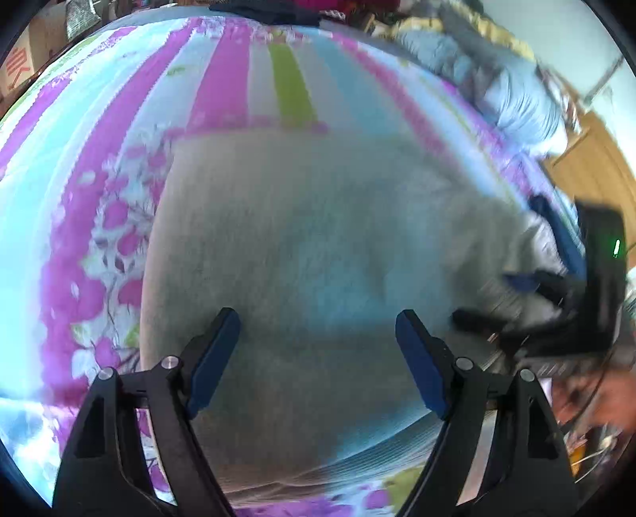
Comparing the surface at <303, 261> with the surface at <462, 82>, the object at greater depth is the surface at <462, 82>.
From the viewpoint of this photo, the surface at <428, 266> is 17 centimeters away.
The z-distance from the camera to the surface at <249, 367> is 11 centimeters.
Looking at the surface at <358, 349> and the surface at <237, 182>, the camera sits closer to the surface at <358, 349>.
The z-distance from the camera to the surface at <252, 153> is 17 centimeters.
The 3D distance between the surface at <249, 367> and the surface at <428, 266> comes to 14 centimeters.
A straight line from the surface at <303, 261> to the surface at <237, 182> would be 7 centimeters long.
